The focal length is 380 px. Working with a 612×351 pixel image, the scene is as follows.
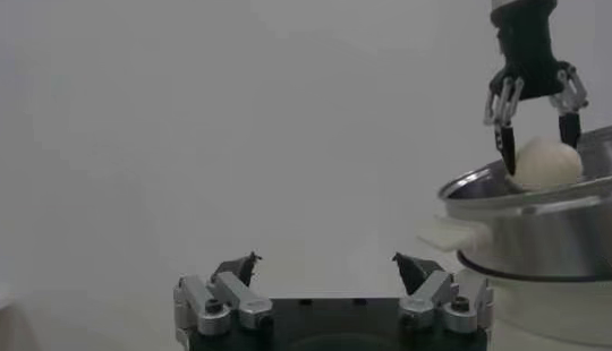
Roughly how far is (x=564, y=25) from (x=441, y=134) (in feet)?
1.390

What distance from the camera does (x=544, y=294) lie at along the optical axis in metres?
0.301

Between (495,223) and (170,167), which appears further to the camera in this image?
(170,167)

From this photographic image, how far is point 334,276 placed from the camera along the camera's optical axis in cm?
60.9

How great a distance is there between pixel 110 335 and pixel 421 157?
22.11 inches

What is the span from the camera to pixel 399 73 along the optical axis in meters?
0.620

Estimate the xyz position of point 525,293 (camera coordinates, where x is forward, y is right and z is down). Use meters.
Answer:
(0.313, 0.185, 0.100)

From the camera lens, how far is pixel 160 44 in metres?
0.533

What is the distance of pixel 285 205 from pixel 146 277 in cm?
23.0

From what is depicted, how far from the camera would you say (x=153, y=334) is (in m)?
0.548

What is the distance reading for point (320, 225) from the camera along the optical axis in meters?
0.599

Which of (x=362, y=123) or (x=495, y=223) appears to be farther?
(x=362, y=123)

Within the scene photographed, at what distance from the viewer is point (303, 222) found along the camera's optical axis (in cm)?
59.2

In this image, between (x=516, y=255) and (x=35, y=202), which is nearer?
(x=516, y=255)

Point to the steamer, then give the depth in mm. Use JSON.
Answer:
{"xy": [577, 221], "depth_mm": 274}

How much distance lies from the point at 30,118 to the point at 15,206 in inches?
4.86

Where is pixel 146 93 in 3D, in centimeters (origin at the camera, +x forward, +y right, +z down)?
(53.4, -22.8, -11.7)

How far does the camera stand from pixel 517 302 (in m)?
0.321
